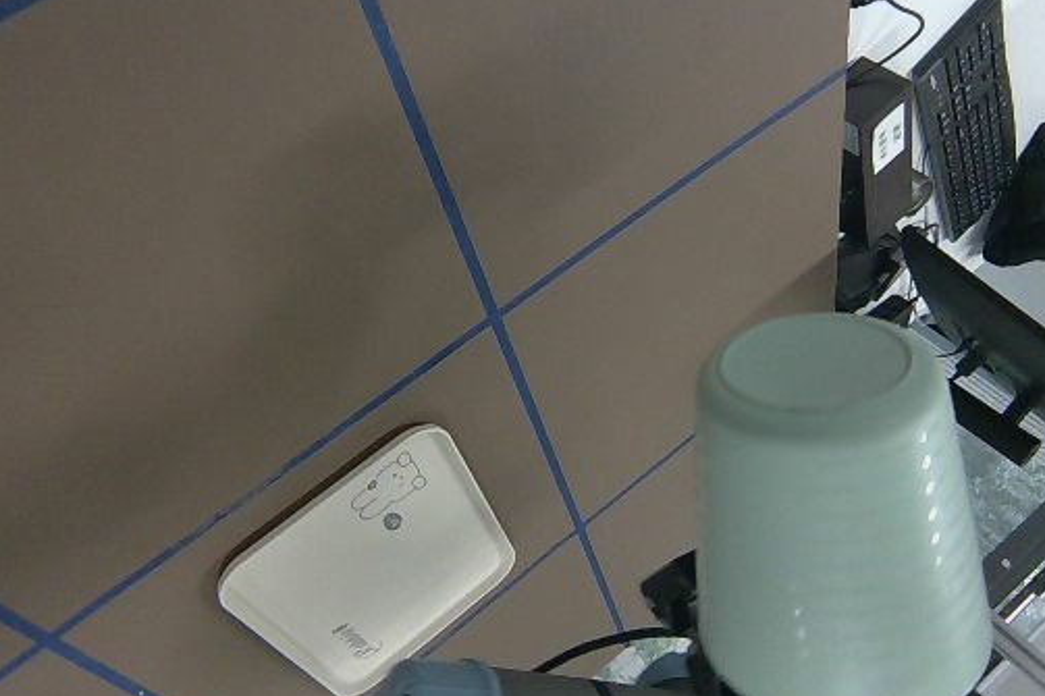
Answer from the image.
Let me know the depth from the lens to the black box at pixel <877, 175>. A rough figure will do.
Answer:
It's roughly 110 cm from the lens.
